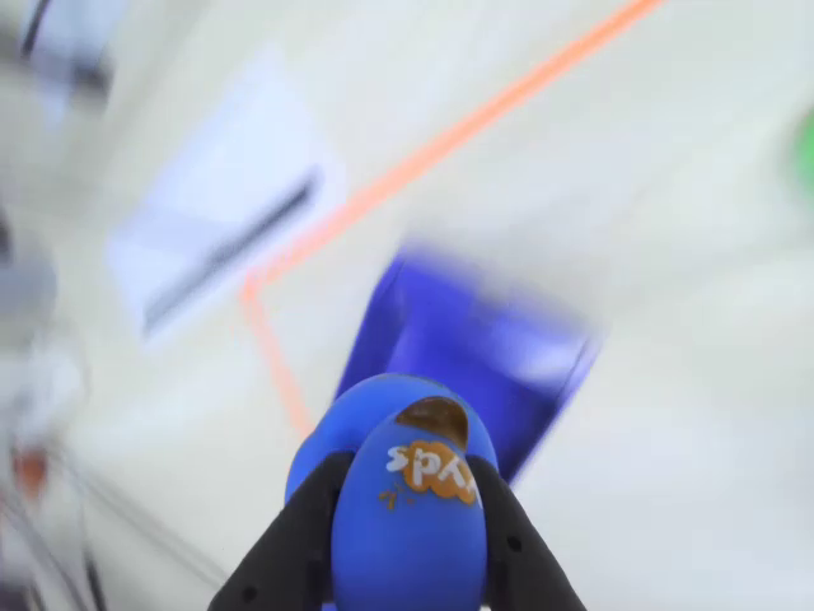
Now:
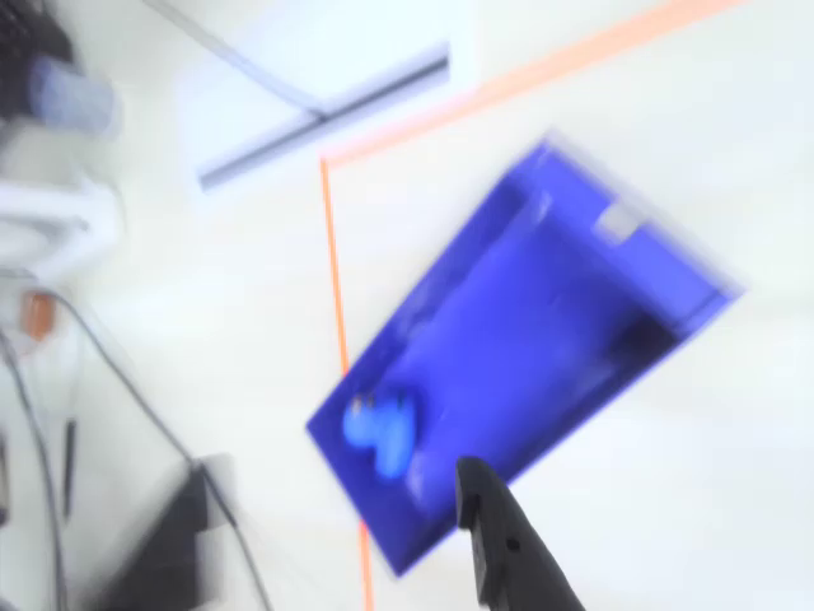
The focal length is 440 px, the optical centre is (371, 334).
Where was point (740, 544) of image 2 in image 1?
[694, 568]
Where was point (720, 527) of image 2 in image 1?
[672, 556]
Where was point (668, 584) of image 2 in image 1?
out of view
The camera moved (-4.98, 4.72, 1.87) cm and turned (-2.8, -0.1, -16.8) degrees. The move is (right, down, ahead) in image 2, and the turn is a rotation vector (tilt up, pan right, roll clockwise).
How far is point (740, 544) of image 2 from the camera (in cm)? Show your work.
Same point in image 1: (694, 568)
Lens distortion: small
Without the rotation = (694, 568) rotated by (2.8, 0.1, 16.8) degrees = (610, 622)
Shift in x = 610 − 740 = -130 px
Pixels from centre = 610 − 371 = 239 px
Depth = (focal length × move right − pixels from centre × move ahead) / shift = (440 × (-4.98) − 239 × 1.87) / (-130) = (-2191.2 − 446.93) / (-130) = -2638.13 / (-130) = 20.3 cm
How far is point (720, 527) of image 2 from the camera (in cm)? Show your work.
Same point in image 1: (672, 556)
Lens distortion: small
Without the rotation = (672, 556) rotated by (2.8, 0.1, 16.8) degrees = (593, 605)
Shift in x = 593 − 720 = -127 px
Pixels from centre = 593 − 371 = 222 px
Depth = (focal length × move right − pixels from centre × move ahead) / shift = (440 × (-4.98) − 222 × 1.87) / (-127) = (-2191.2 − 415.14) / (-127) = -2606.34 / (-127) = 20.5 cm
